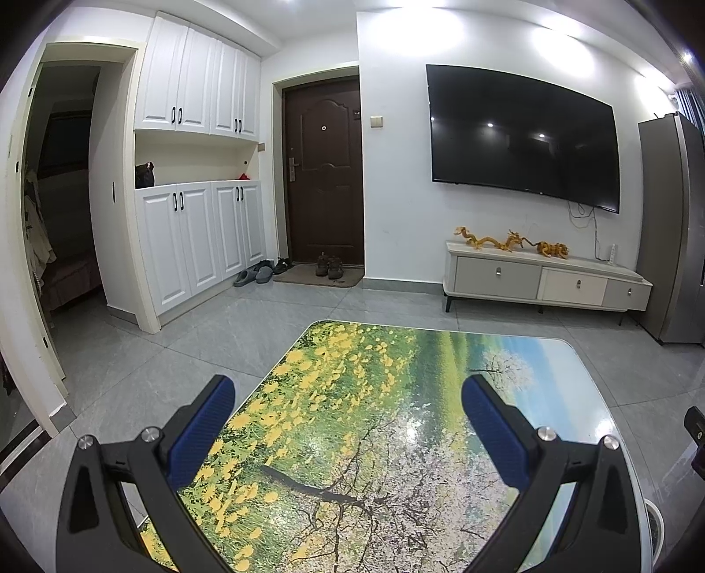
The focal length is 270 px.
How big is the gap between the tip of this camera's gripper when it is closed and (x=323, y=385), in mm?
296

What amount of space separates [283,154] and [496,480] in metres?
2.957

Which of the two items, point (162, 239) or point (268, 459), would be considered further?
point (162, 239)

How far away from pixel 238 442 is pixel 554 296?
6.216 feet

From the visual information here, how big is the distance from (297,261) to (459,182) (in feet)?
6.200

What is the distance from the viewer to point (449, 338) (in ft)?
1.688

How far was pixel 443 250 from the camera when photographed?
1.822m

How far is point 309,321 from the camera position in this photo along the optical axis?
1.654m

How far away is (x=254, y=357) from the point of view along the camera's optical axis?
1.291 m

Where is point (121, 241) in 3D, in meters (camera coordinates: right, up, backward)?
(-1.460, 0.357, -1.258)

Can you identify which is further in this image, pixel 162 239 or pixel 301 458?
pixel 162 239

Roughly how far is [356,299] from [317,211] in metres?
1.199

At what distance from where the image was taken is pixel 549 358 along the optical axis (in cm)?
40.9

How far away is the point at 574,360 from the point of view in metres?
0.386

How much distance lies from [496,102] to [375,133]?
90.9 cm

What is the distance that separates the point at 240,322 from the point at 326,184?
161.7cm

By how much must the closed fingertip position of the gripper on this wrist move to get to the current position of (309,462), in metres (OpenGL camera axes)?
(-0.045, -0.158, -0.142)

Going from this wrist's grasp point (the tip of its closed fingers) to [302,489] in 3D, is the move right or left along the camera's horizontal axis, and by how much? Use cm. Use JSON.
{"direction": "left", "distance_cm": 4.9}

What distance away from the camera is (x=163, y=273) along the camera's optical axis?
1.504 meters

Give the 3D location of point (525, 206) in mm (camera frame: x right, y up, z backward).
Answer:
(1226, 629, -1511)

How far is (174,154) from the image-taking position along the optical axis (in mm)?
1563

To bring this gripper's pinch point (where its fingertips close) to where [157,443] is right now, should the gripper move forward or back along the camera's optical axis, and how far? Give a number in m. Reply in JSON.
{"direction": "back", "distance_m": 0.073}

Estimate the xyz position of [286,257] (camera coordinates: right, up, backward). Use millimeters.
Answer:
(-666, 428, -2827)

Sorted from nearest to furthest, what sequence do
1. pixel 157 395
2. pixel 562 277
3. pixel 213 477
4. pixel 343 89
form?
pixel 213 477 < pixel 157 395 < pixel 562 277 < pixel 343 89

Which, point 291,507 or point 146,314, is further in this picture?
point 146,314

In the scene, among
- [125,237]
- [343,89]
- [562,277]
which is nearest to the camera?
[125,237]

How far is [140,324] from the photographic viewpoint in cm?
147.3
